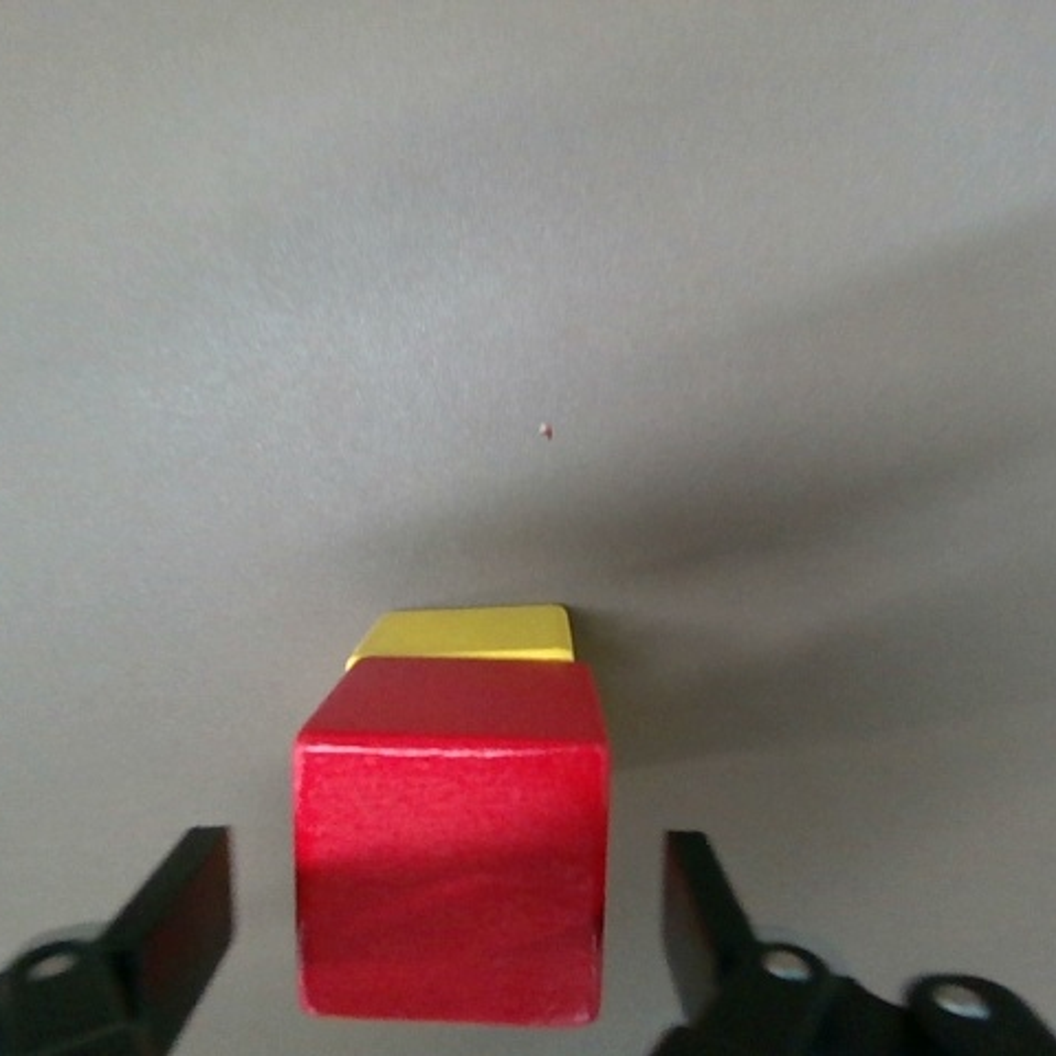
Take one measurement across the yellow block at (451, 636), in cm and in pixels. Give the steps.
True size ≈ 4.9 cm
Edge pixels: (363, 639), (569, 633)
Size in the image = √((569 - 363)² + (639 - 633)²) = 206 px
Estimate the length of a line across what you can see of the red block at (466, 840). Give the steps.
True size ≈ 4.9 cm
Edge pixels: (295, 836), (605, 845)
Size in the image = √((605 - 295)² + (845 - 836)²) = 310 px
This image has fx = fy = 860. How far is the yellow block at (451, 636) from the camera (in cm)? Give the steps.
Depth = focal length × true size / size in the image = 860 × 4.9 / 206 = 20.5 cm
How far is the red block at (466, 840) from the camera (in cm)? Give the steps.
Depth = focal length × true size / size in the image = 860 × 4.9 / 310 = 13.6 cm
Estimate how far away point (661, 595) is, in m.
0.228
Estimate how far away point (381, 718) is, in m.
0.143
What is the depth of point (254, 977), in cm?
24.6
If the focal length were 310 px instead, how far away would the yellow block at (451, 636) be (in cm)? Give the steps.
Depth = focal length × true size / size in the image = 310 × 4.9 / 206 = 7.4 cm
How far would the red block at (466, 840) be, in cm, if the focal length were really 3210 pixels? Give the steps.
Depth = focal length × true size / size in the image = 3210 × 4.9 / 310 = 50.7 cm
